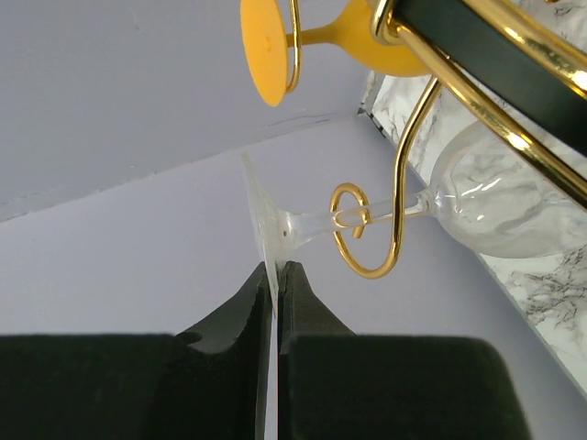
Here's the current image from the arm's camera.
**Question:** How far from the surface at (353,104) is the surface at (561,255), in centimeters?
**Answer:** 38.1

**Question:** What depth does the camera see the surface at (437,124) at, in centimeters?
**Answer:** 45.4

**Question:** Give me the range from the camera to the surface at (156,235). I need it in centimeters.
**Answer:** 47.3

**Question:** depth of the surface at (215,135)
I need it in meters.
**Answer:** 0.521

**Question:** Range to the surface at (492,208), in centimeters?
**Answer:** 14.8

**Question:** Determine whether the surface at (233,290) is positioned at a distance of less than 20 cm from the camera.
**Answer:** no

